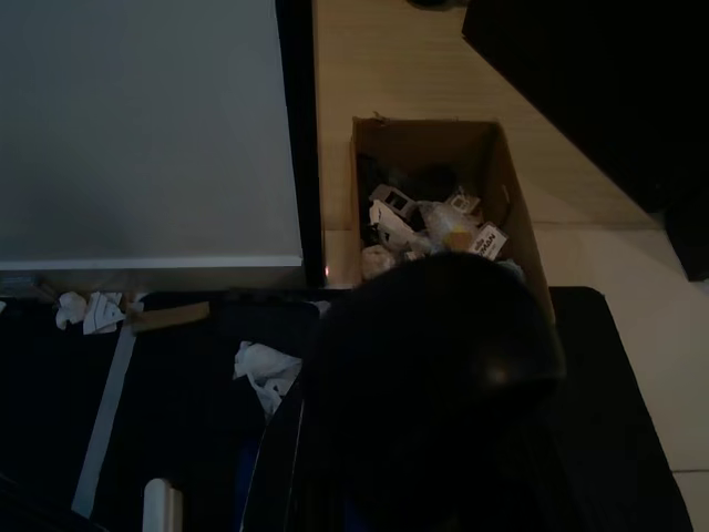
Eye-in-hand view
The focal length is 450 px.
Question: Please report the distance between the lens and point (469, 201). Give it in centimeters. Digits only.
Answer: 88.2

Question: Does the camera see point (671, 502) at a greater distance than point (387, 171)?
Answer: nope

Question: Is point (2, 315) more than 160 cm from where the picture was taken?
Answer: nope

